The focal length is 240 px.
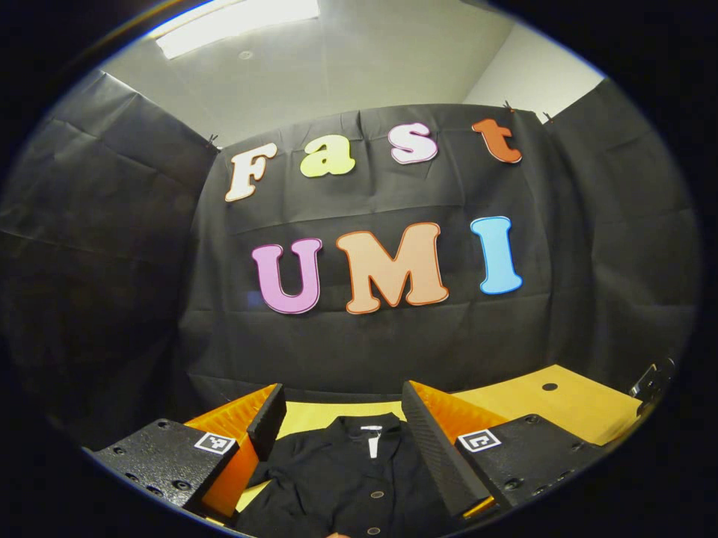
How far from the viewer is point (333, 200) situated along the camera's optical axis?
0.81 metres

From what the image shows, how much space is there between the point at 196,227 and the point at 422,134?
41.95 inches

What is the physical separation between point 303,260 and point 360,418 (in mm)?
589

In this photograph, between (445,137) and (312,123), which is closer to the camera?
(445,137)

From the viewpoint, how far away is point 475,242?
2.275 ft

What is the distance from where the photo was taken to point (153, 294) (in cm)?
63.4

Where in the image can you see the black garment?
(353, 478)

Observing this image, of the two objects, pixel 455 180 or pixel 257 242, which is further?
pixel 257 242

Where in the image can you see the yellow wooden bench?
(562, 403)

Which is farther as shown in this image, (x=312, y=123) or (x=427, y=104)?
(x=312, y=123)

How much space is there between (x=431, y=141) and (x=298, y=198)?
56.7 cm

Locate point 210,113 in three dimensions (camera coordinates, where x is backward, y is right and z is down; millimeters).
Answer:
(-1388, -1327, -1643)

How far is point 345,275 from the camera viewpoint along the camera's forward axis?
0.77m

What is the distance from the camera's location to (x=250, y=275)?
2.744 feet

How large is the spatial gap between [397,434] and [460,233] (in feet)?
2.16

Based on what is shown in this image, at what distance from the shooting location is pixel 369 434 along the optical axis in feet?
1.33

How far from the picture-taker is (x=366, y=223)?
0.77 meters

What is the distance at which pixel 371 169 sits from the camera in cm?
79.6

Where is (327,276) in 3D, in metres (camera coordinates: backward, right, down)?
(-0.777, -0.102, 0.027)
